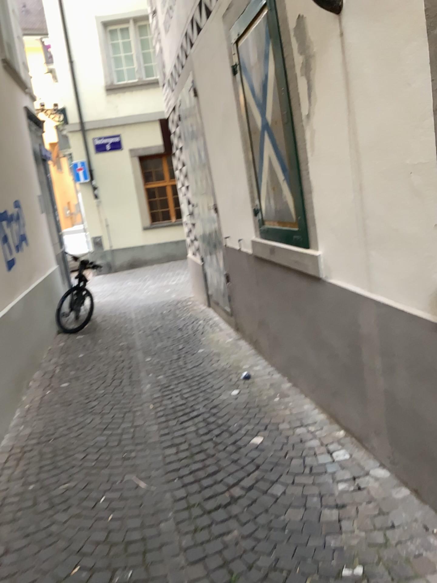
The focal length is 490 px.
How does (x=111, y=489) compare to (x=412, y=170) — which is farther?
(x=111, y=489)

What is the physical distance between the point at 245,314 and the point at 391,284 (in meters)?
2.71

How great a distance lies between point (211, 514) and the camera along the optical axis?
2316mm

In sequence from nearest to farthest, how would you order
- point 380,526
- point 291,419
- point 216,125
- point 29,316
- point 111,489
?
point 380,526
point 111,489
point 291,419
point 216,125
point 29,316

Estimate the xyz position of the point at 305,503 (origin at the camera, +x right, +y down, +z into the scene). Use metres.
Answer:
(0.40, 0.99, 2.27)

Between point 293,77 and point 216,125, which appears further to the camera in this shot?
point 216,125

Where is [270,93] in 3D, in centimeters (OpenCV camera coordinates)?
(31, -117, 293)

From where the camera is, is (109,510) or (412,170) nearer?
(412,170)

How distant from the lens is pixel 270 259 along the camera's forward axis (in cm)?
355

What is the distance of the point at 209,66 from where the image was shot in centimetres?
425

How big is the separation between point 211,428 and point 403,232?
1873 millimetres

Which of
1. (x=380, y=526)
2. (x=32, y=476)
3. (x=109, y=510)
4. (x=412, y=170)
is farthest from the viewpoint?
(x=32, y=476)

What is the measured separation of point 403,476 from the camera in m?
2.23

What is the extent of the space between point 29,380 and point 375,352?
3.25 m

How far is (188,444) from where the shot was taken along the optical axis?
3033mm

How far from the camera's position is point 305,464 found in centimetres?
258

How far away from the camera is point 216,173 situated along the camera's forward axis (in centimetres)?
473

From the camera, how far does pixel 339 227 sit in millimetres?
2441

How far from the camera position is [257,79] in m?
3.13

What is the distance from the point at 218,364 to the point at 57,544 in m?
2.38

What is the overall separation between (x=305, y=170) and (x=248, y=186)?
1.07m

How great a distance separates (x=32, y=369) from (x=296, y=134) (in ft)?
10.7

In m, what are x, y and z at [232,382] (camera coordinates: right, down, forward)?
(0.10, 0.74, 3.93)
